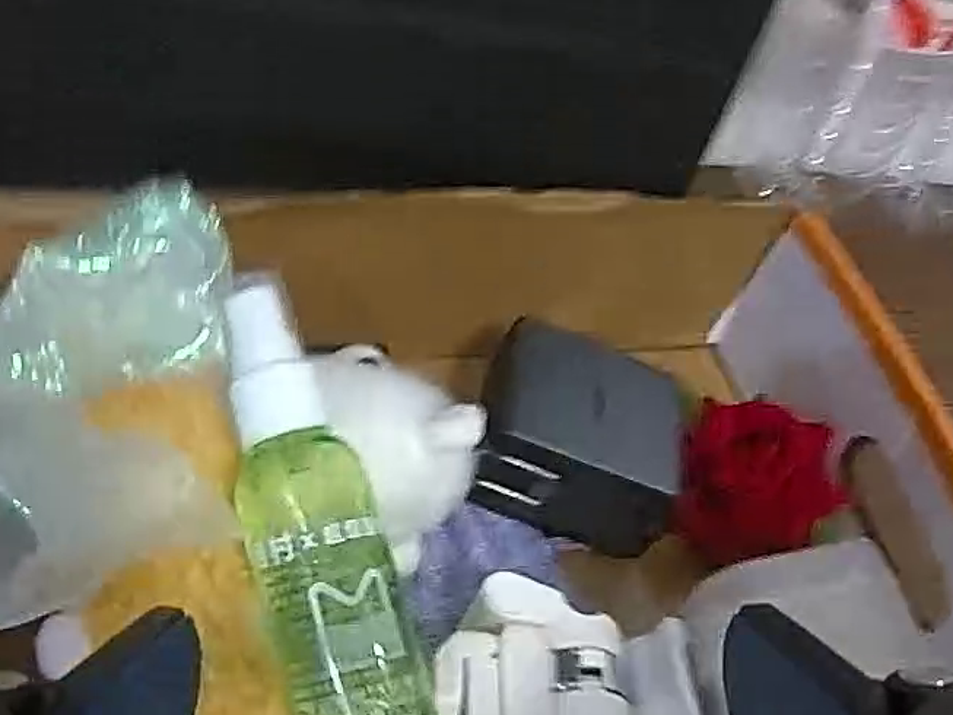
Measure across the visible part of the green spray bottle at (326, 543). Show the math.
Real size ~ 3.0 cm
Opposite edges: (252, 566), (380, 528)
Size in the image = sqrt((380 - 252)**2 + (566 - 528)**2) = 134 px
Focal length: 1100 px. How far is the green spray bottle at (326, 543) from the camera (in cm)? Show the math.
Depth = focal length * real size / size in the image = 1100 * 3.0 / 134 = 24.6 cm
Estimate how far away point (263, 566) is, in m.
0.236
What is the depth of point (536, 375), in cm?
31.7
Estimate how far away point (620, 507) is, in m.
0.308
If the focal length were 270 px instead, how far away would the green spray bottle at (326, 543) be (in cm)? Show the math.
Depth = focal length * real size / size in the image = 270 * 3.0 / 134 = 6.0 cm
